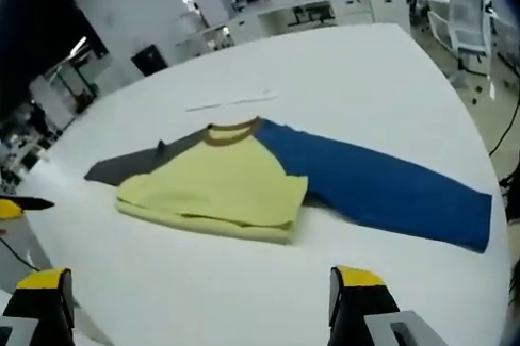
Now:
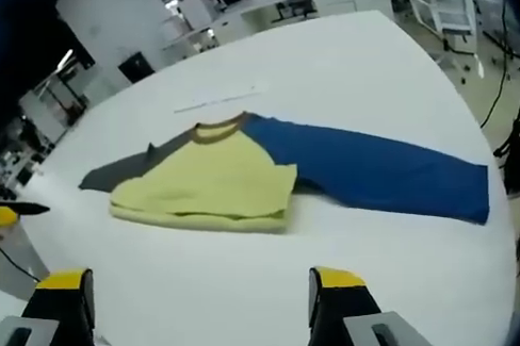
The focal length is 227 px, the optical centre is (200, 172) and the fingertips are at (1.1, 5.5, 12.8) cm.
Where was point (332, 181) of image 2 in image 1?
[342, 196]
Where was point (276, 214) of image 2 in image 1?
[284, 225]
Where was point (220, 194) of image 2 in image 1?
[228, 199]
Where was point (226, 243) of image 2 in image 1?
[232, 249]
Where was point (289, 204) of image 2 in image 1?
[298, 216]
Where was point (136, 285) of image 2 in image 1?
[139, 284]
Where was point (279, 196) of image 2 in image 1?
[288, 207]
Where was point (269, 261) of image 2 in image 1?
[273, 271]
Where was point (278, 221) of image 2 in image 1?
[285, 233]
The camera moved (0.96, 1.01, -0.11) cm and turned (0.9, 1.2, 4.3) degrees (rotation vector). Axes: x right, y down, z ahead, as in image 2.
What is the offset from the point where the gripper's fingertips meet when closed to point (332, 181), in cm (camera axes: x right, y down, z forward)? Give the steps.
In image 1: (342, 196)
Lens distortion: too large to triangulate
Depth by eye ≈ 24.6 cm
Right of the camera ≈ 16.4 cm
Down from the camera ≈ 1.1 cm
From the fingertips = (right, down, depth) - fingertips = (16.4, 1.1, 24.6) - (1.1, 5.5, 12.8) = (15.3, -4.4, 11.8) cm
Between the fingers? no
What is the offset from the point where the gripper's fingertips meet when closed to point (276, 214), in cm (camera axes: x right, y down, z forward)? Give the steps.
In image 1: (284, 225)
Lens distortion: small
Corrected for the turn = (284, 225) rotated by (-0.9, -1.2, -4.3) degrees = (283, 222)
Disparity in y = 222 - 214 = 8 px, too small to triangulate
Depth by eye ≈ 24.8 cm
Right of the camera ≈ 8.8 cm
Down from the camera ≈ 4.9 cm
From the fingertips = (right, down, depth) - fingertips = (8.8, 4.9, 24.8) - (1.1, 5.5, 12.8) = (7.7, -0.6, 12.0) cm
Between the fingers? no
